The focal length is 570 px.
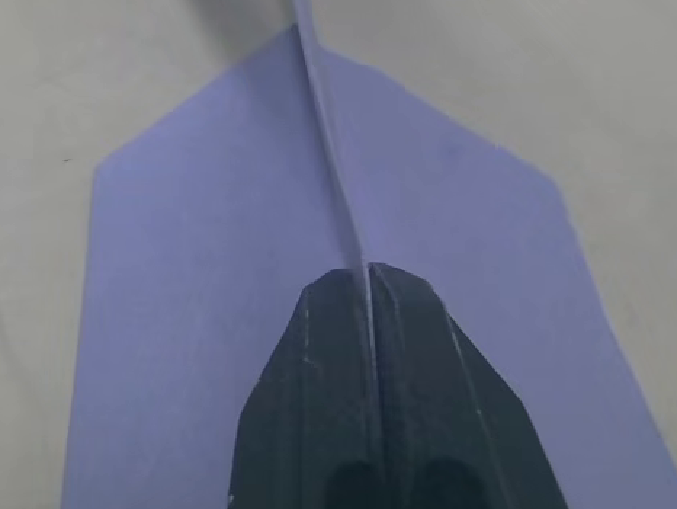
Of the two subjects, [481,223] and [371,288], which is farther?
[481,223]

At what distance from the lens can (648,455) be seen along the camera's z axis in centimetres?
10.8

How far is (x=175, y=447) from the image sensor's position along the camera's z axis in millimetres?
91

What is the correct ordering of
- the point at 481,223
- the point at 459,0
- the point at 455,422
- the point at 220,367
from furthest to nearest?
the point at 459,0 > the point at 481,223 > the point at 220,367 > the point at 455,422

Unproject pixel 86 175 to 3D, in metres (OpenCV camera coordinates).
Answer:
(-0.055, -0.017, 0.120)

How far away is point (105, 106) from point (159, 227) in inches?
1.58

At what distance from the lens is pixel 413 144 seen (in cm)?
12.9

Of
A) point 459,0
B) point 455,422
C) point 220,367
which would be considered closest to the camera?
point 455,422

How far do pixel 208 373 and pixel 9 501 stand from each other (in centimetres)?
3.6

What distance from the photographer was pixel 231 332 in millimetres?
101

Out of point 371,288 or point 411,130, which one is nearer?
point 371,288

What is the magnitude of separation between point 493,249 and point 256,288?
0.05 metres

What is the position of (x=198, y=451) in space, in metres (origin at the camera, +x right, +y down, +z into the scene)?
(-0.022, 0.031, 0.091)

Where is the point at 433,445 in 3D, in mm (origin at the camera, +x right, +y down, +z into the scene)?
(10, 20, 62)

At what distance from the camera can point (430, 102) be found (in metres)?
0.14

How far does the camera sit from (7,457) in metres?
0.09

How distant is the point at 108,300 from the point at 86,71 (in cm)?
6.6

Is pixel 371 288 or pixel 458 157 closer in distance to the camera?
pixel 371 288

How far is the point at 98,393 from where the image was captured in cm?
9.5

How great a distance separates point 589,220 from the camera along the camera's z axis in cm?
13.9

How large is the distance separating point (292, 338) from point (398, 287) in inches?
0.67

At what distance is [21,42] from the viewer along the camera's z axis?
0.455 ft

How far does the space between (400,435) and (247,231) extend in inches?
2.35
